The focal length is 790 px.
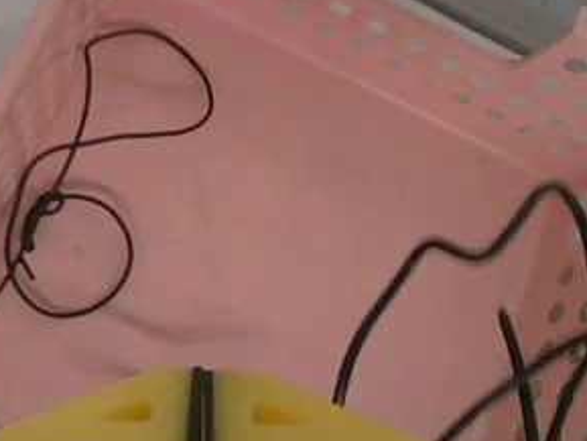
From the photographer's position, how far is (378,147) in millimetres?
310

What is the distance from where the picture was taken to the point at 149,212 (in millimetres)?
276

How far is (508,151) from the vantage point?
319 mm

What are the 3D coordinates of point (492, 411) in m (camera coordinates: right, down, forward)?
(0.072, 0.069, 0.306)

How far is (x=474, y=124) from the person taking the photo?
0.311 m

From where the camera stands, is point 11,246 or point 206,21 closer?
point 11,246

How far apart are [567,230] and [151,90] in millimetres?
166

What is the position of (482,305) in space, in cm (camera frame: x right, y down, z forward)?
(7.1, 3.2, 31.4)

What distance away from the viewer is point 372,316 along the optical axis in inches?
11.68

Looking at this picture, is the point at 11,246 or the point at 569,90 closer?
the point at 11,246

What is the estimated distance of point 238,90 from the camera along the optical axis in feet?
0.967

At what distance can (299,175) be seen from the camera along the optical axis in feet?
0.975

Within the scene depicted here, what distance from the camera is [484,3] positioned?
0.836 ft

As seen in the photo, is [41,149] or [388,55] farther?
[388,55]

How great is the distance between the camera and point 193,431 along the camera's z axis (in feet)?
0.257

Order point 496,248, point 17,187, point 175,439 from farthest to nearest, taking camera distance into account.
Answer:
point 496,248 → point 17,187 → point 175,439

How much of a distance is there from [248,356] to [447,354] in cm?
7.6

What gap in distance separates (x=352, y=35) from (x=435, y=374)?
127 millimetres

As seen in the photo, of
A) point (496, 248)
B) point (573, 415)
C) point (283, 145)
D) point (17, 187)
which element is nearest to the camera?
point (17, 187)

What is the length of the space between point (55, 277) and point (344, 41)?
0.133 metres

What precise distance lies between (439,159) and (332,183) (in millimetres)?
46

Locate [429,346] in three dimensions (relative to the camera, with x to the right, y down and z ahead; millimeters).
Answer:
(49, 46, 304)

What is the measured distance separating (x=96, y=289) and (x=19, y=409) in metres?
0.046
